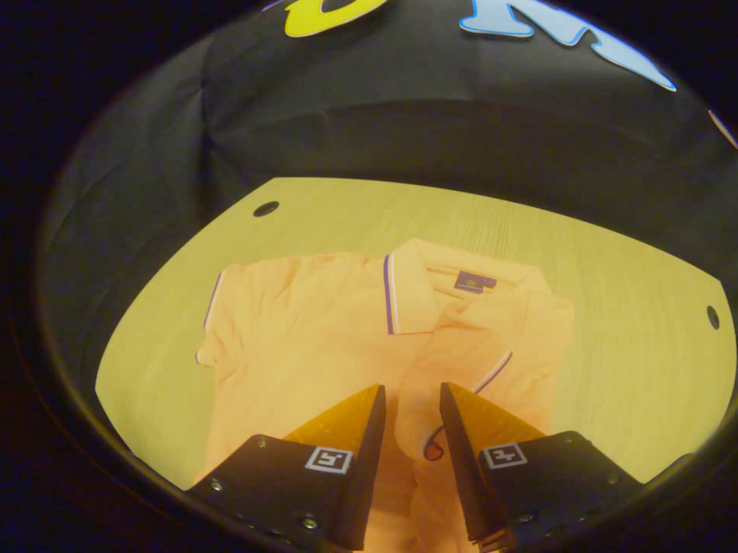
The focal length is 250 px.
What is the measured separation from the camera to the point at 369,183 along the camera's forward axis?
0.470 metres

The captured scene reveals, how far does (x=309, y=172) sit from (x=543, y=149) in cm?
51.8

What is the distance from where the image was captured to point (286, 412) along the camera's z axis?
0.166m

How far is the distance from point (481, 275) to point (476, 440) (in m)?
0.212

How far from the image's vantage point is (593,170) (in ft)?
0.757

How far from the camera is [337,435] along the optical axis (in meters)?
0.086

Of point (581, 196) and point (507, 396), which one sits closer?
point (507, 396)

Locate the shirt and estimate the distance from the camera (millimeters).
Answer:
[317, 338], 215 millimeters

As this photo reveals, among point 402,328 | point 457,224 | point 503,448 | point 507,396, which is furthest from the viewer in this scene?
point 457,224

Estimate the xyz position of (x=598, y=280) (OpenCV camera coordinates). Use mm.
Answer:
(293, 4, 216)

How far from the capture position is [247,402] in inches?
6.84

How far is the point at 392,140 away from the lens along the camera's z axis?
1.314 feet

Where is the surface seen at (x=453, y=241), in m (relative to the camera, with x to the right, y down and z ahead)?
(0.109, -0.053, 0.307)

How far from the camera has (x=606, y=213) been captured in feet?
0.858

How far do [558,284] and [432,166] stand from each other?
0.317m

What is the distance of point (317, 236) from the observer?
0.357 meters

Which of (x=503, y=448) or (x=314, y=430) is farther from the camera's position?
(x=314, y=430)

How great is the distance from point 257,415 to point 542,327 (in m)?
0.275
